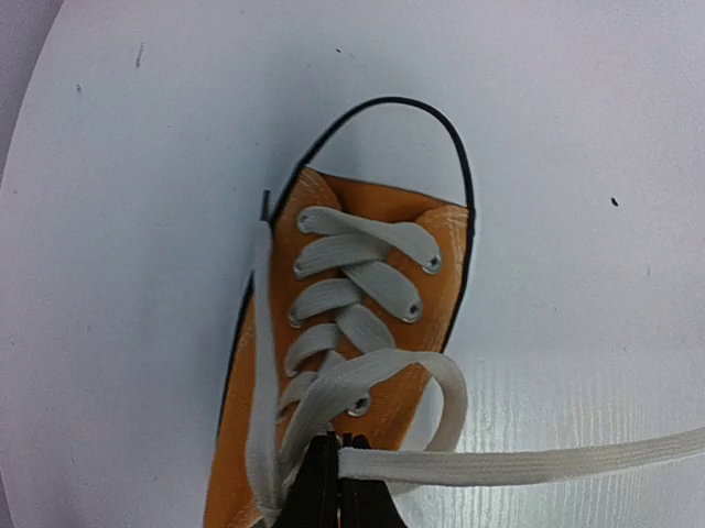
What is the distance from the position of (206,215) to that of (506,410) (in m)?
0.175

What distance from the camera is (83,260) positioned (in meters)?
0.197

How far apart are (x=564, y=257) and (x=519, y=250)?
0.024 m

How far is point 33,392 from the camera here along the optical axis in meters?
0.189

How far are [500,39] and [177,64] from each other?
204 mm

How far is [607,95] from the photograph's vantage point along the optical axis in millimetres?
165

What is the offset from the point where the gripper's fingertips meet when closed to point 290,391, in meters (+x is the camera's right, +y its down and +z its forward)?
(-0.016, -0.012, 0.013)

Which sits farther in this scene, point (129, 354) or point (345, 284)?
point (129, 354)

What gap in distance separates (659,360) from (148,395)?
0.269 m

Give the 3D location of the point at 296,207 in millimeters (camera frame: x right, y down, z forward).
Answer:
(-17, -18, 136)

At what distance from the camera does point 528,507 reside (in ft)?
0.451

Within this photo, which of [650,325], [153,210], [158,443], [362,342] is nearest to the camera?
[362,342]

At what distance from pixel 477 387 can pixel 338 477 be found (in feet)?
0.326

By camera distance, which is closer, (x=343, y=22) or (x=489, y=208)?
(x=489, y=208)

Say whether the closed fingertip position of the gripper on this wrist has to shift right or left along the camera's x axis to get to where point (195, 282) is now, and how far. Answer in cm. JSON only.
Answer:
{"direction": "left", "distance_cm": 7.5}

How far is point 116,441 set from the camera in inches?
6.83

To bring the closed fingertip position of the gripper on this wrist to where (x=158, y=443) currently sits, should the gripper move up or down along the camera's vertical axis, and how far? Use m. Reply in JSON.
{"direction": "down", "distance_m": 0.049}

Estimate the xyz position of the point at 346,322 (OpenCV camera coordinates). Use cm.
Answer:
(0.1, 2.0, 11.3)

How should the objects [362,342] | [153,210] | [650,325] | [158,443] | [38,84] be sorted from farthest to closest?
[38,84]
[153,210]
[158,443]
[650,325]
[362,342]

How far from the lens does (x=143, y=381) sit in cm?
17.7

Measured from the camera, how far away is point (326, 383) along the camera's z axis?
0.100 m

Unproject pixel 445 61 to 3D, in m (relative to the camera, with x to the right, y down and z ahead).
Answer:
(0.056, -0.108, 0.182)

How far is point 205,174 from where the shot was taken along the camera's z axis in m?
0.191

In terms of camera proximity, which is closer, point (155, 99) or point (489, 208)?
point (489, 208)

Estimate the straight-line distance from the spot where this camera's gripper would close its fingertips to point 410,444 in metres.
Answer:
0.076

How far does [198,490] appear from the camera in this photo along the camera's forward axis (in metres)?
0.162

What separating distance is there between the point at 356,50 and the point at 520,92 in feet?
0.309
